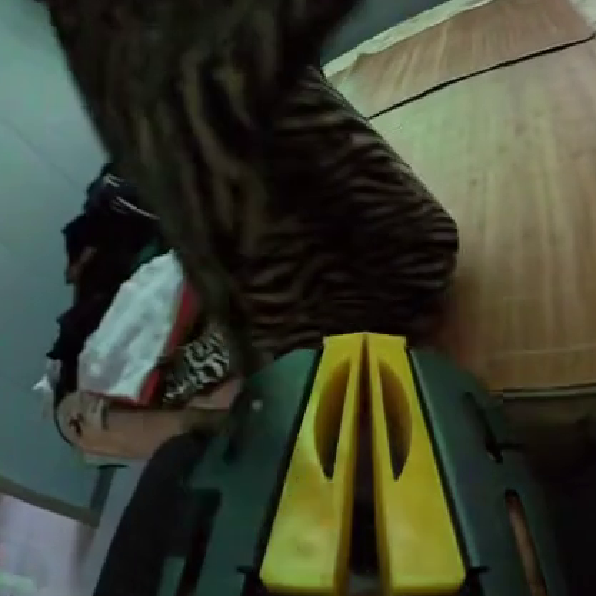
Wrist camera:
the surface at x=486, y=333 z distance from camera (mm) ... 335
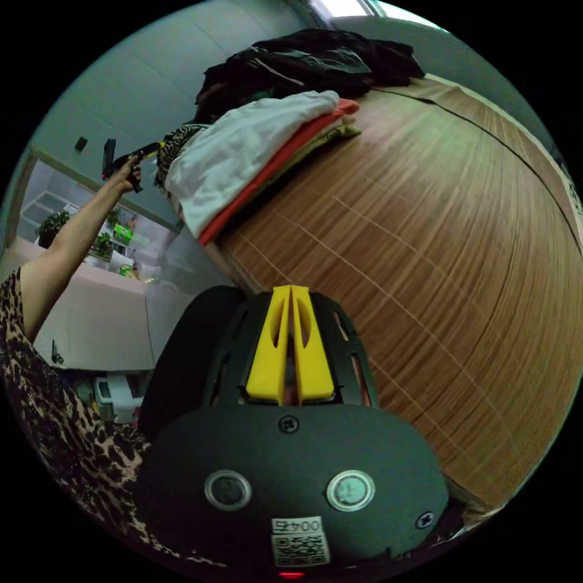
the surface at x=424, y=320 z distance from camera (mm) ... 197
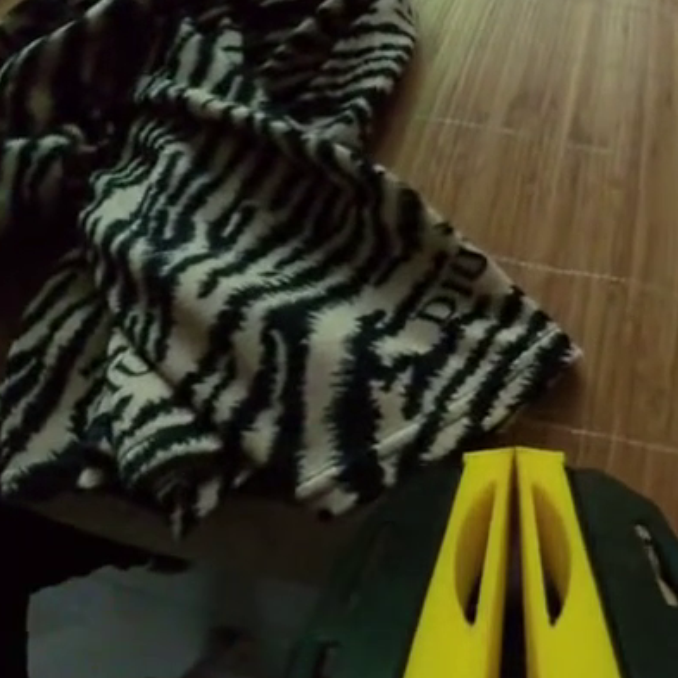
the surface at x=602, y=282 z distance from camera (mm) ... 173
